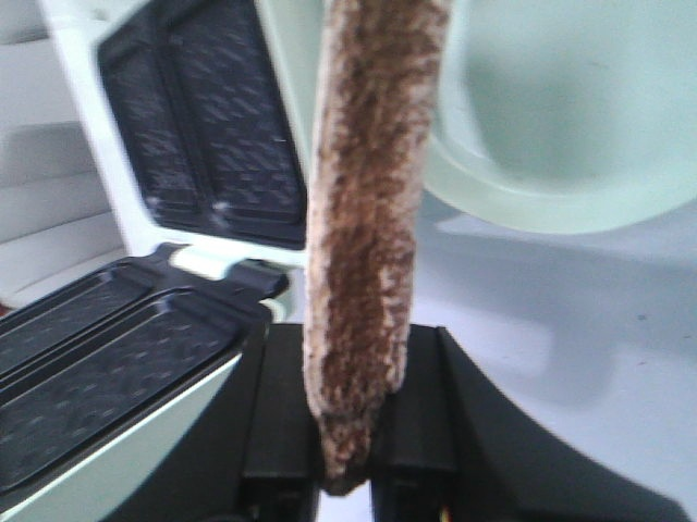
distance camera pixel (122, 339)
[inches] Pixel (122, 339) sits about 11.1 inches away.
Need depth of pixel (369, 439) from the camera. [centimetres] It's 8.9 centimetres away.
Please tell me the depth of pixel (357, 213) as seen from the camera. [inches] Looks like 3.1 inches.
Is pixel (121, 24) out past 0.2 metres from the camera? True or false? true
